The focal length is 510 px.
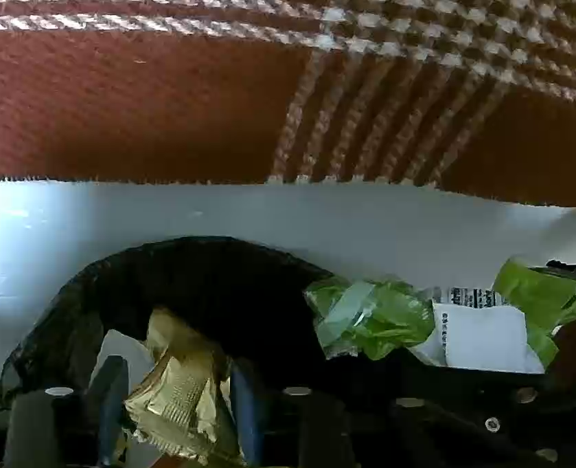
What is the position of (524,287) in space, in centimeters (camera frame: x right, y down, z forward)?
(9.7, 2.1, 19.2)

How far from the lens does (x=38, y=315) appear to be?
0.41m

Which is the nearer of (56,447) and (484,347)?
(56,447)

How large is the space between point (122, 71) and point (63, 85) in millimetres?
22

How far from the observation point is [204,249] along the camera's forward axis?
339 mm

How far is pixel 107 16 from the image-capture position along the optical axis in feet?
0.47

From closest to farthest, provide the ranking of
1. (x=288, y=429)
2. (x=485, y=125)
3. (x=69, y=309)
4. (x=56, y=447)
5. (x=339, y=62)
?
(x=56, y=447), (x=288, y=429), (x=339, y=62), (x=485, y=125), (x=69, y=309)

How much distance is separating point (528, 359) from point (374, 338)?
0.06 m

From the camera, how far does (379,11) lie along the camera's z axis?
0.16 m

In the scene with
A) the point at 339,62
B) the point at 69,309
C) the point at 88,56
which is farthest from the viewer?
the point at 69,309

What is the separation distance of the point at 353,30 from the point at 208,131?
0.07 metres

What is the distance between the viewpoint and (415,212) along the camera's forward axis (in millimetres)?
340

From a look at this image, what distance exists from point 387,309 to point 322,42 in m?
0.10

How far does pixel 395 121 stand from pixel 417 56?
35 millimetres

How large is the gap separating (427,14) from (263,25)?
0.06 m

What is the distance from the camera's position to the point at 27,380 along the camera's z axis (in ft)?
0.82

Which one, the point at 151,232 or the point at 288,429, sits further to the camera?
the point at 151,232

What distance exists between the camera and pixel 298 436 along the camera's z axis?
0.308 feet

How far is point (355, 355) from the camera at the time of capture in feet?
0.60

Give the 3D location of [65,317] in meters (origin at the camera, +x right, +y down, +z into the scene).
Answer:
(-0.132, 0.051, 0.285)

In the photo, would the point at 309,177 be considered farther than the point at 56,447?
Yes

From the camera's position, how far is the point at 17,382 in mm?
245

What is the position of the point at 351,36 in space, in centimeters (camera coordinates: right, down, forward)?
(2.4, -6.9, 17.1)
